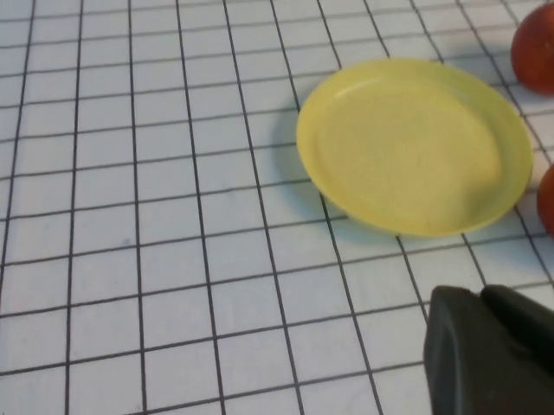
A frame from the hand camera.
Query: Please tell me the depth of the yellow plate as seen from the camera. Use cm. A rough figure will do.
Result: 45 centimeters
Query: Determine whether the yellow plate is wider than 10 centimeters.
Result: yes
